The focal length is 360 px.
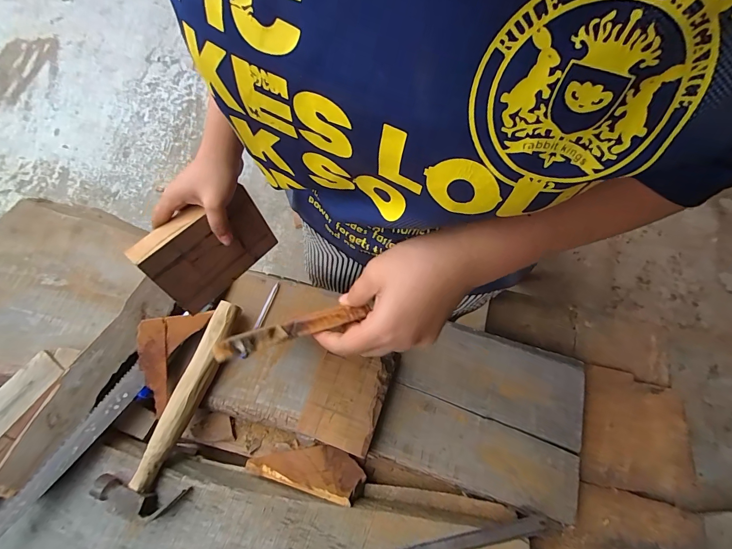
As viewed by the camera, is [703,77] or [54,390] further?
[54,390]

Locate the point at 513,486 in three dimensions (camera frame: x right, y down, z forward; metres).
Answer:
(0.202, 0.287, 0.502)

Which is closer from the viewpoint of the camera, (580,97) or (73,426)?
(580,97)

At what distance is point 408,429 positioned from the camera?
540 mm

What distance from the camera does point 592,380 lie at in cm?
58.0

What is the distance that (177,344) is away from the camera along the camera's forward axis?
22.21 inches

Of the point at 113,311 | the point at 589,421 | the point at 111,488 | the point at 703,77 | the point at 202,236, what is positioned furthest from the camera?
the point at 113,311

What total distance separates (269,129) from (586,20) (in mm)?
172

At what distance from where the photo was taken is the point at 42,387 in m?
0.55

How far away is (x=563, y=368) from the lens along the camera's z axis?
554mm

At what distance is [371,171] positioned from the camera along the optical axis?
0.21 meters

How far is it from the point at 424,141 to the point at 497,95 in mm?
37

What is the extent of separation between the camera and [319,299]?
2.052 ft

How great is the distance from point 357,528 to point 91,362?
44.8 centimetres

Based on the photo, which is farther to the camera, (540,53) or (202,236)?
(202,236)

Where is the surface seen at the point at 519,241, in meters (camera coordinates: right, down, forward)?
(0.111, -0.024, 0.257)

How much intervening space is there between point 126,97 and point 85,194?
1.828 ft

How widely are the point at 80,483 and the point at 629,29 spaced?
74.2cm

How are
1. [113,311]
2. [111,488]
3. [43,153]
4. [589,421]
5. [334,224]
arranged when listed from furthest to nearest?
1. [43,153]
2. [113,311]
3. [589,421]
4. [111,488]
5. [334,224]

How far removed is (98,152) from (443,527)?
1929 mm

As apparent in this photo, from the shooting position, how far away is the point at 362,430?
502mm

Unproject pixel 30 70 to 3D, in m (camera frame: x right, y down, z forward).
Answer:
(-1.702, -1.039, 1.816)

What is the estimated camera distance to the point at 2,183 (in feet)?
5.05
